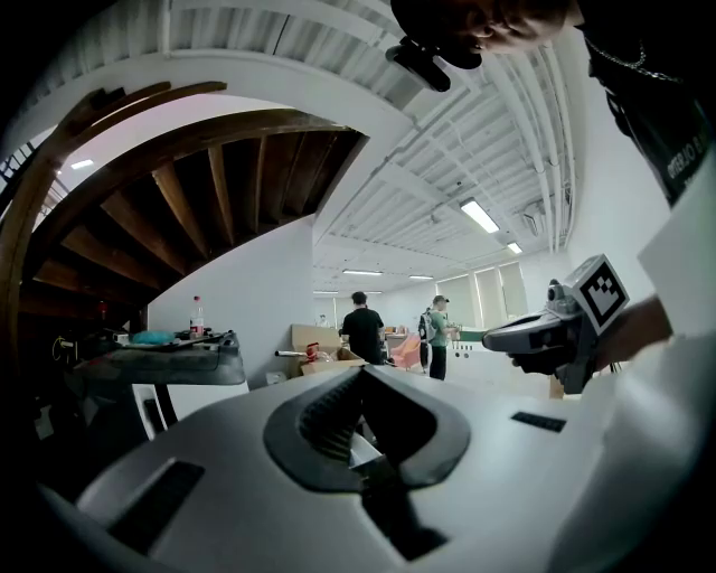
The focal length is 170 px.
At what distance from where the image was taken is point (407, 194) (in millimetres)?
1948

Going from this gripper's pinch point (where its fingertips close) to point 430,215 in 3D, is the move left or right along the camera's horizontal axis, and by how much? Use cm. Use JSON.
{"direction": "right", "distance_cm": 94.3}

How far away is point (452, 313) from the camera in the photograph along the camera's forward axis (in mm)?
5725

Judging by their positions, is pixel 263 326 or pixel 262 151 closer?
pixel 262 151

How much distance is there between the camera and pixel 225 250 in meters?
1.402

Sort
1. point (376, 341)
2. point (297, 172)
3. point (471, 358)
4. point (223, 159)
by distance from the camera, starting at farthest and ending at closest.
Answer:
1. point (471, 358)
2. point (376, 341)
3. point (297, 172)
4. point (223, 159)

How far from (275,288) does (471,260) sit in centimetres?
524.9

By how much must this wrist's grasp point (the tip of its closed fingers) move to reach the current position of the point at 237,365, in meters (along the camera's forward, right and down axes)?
(0.410, -0.468, 0.247)

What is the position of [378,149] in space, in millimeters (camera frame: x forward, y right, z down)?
(1064, 142, -1030)

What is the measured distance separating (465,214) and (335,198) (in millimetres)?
1820

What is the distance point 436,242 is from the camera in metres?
3.444

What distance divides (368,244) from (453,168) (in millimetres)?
2073

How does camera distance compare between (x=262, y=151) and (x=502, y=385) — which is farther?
(x=502, y=385)

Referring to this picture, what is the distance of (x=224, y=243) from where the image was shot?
1357 millimetres

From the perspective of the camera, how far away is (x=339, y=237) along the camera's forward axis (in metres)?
2.949

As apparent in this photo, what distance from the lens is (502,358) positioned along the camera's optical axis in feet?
8.027

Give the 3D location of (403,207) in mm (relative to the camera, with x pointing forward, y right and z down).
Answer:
(2224, 616, -1110)

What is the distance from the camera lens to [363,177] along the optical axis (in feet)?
4.455

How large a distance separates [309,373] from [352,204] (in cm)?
166.3

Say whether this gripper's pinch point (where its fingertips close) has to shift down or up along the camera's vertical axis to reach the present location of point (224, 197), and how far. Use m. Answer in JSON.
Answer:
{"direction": "up", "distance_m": 0.653}

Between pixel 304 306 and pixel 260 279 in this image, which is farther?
pixel 304 306

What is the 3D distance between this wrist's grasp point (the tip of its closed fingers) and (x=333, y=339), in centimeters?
189.3

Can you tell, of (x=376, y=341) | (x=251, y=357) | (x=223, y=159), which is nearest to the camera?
(x=223, y=159)

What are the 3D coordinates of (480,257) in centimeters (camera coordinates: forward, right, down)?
(437.5, 359.6, -83.1)

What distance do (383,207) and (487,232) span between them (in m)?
2.073

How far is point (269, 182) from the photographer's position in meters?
1.125

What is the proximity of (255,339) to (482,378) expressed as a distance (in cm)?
380.1
